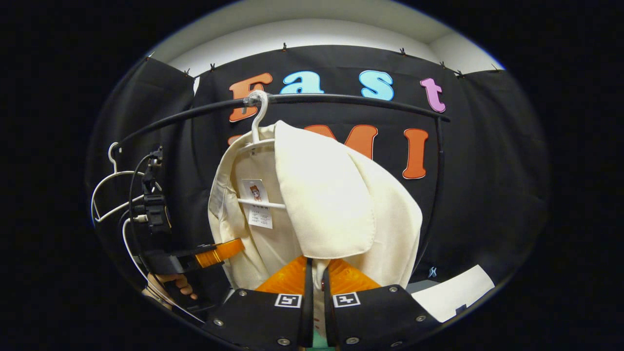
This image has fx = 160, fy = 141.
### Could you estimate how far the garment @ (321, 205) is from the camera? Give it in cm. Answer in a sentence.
In camera coordinates, the garment @ (321, 205) has a depth of 12.6 cm.

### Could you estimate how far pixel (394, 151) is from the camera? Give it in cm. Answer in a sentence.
In camera coordinates, pixel (394, 151) has a depth of 78.0 cm.

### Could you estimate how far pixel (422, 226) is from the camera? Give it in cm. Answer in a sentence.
In camera coordinates, pixel (422, 226) has a depth of 87.0 cm.

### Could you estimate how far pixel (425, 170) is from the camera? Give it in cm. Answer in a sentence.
In camera coordinates, pixel (425, 170) has a depth of 78.5 cm.

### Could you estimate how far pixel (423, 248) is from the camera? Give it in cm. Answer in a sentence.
In camera coordinates, pixel (423, 248) has a depth of 37.0 cm.

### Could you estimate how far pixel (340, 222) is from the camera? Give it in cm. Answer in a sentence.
In camera coordinates, pixel (340, 222) has a depth of 12.1 cm.

